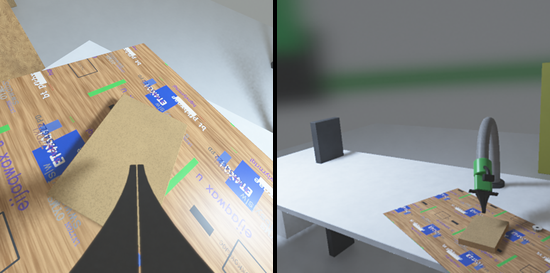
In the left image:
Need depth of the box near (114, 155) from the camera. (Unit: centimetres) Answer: 15.3 centimetres
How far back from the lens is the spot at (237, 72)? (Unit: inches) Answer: 64.6 inches
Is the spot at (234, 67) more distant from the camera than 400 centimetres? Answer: No
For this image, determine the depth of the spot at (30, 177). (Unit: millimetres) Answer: 146 millimetres
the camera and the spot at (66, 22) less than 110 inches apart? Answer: Yes
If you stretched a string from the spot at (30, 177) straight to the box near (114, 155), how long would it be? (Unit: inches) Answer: 4.2 inches
